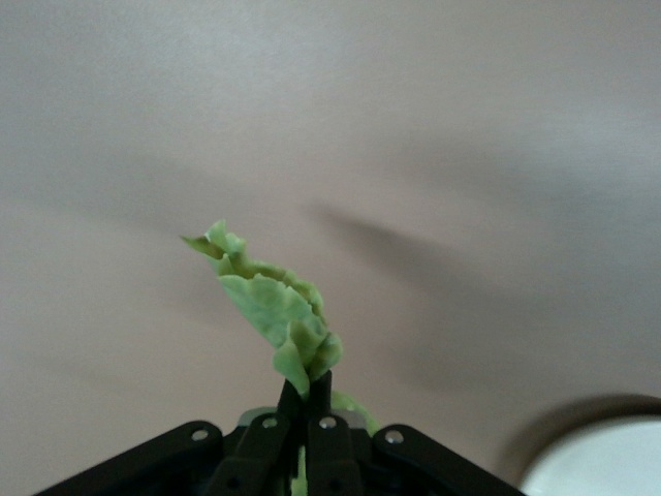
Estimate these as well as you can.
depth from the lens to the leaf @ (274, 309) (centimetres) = 13.7
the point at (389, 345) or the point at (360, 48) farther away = point at (389, 345)
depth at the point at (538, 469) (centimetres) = 33.5
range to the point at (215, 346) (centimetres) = 34.5
